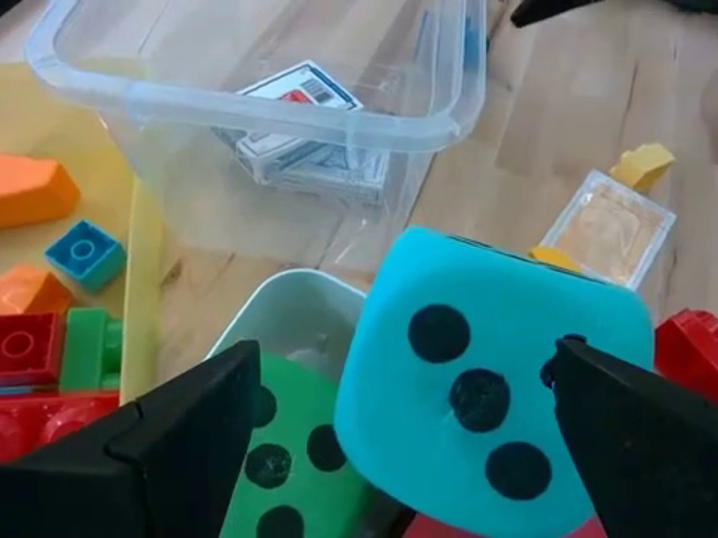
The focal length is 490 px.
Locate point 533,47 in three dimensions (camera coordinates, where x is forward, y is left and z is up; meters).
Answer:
(0.458, -0.165, 0.211)

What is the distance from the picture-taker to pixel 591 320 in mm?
128

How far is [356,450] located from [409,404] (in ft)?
0.076

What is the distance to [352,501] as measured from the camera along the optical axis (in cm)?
17.9

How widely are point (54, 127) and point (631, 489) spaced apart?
397mm

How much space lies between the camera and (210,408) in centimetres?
7.9

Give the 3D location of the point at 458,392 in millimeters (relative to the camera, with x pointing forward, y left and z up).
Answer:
(135, -28, -35)

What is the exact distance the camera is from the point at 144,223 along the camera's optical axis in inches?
11.25

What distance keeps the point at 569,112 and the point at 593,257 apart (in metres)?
0.158

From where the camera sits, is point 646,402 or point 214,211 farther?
point 214,211

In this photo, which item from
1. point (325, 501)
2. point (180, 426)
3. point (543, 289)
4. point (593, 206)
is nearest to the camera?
point (180, 426)

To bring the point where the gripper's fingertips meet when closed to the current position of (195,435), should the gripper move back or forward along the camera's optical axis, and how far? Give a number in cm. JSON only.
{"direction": "back", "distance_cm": 3.6}

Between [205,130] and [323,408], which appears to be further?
[205,130]

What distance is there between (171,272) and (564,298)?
258mm

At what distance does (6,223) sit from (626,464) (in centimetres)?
36.5

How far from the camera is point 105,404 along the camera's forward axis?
0.224 metres

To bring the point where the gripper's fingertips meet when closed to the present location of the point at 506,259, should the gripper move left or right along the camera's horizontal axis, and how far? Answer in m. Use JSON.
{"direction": "right", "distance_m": 0.031}

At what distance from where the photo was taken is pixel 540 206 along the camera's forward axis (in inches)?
14.25

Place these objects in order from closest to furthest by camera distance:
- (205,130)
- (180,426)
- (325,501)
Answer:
(180,426)
(325,501)
(205,130)

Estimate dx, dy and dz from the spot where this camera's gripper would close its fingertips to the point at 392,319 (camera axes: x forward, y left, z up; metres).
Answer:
(0.029, 0.000, 0.006)

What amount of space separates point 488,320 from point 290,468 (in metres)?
0.101

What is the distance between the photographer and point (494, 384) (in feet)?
0.437

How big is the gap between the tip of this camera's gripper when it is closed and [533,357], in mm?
43

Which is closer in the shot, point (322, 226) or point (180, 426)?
point (180, 426)

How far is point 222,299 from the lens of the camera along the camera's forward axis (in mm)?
308

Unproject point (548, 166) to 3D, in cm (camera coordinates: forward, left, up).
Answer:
(38.2, -15.0, 8.1)

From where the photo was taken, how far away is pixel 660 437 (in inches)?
2.79
